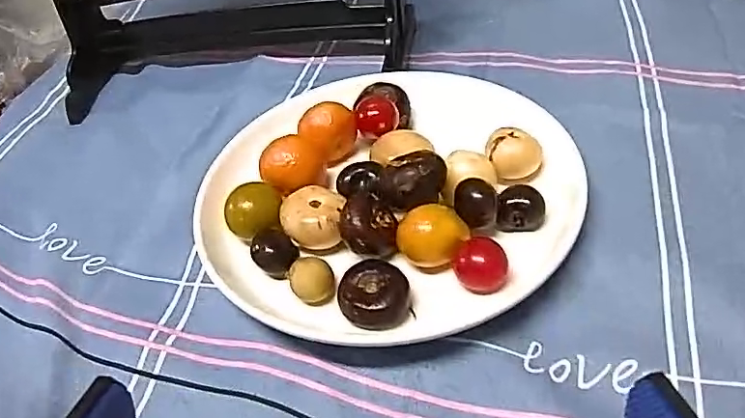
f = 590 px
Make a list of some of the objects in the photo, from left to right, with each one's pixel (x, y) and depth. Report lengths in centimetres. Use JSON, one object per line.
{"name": "green round fruit", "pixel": [250, 209], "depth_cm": 37.3}
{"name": "dark brown round fruit", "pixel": [272, 250], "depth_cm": 35.7}
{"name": "beige round fruit", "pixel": [309, 215], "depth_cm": 36.4}
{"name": "dark brown round fruit", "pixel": [364, 176], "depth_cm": 38.0}
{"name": "dark brown round fruit", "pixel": [368, 226], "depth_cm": 34.9}
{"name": "dark brown round fruit", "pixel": [375, 294], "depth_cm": 32.3}
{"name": "red cherry tomato", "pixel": [376, 116], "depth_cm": 43.6}
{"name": "beige round fruit", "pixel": [392, 145], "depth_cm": 40.3}
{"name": "dark brown round fruit", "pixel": [413, 180], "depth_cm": 34.6}
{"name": "beige round fruit", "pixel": [430, 236], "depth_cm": 34.0}
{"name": "white oval plate", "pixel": [454, 111], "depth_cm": 45.2}
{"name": "beige round fruit", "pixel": [460, 165], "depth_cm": 37.5}
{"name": "dark brown round fruit", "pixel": [474, 200], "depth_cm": 35.1}
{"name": "red cherry tomato", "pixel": [481, 264], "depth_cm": 32.7}
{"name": "beige round fruit", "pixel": [515, 154], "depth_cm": 38.6}
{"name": "dark brown round fruit", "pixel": [521, 208], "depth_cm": 35.9}

